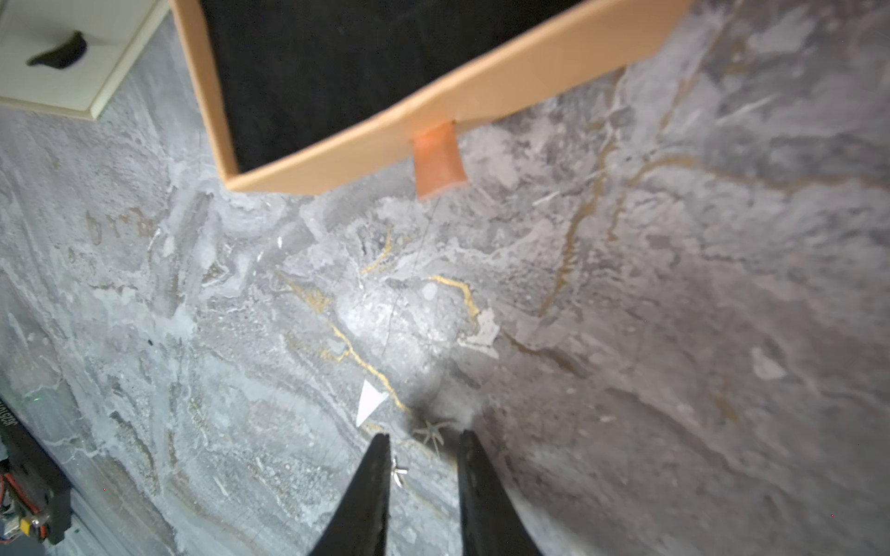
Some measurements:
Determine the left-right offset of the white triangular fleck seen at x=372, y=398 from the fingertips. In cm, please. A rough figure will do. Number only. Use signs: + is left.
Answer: +2
